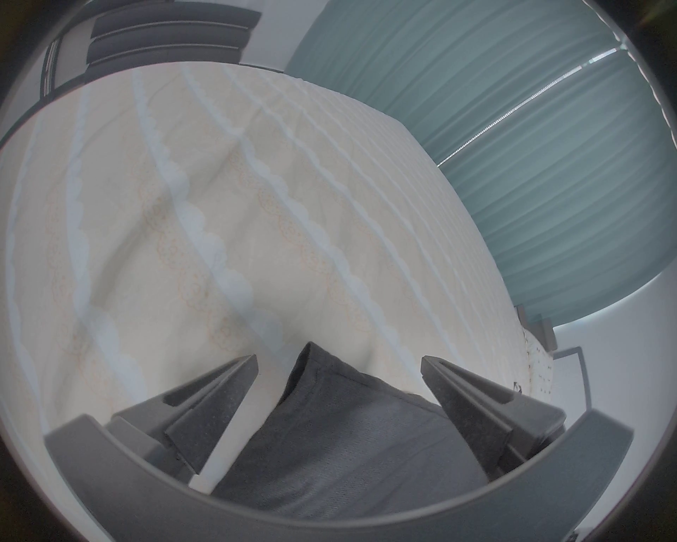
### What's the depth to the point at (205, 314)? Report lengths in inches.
3.4 inches

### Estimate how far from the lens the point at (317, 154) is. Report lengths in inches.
8.2 inches

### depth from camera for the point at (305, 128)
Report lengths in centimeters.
22.2 centimeters

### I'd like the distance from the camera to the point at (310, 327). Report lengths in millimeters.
119 millimeters

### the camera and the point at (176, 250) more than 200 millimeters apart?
No

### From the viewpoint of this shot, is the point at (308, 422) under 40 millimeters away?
No

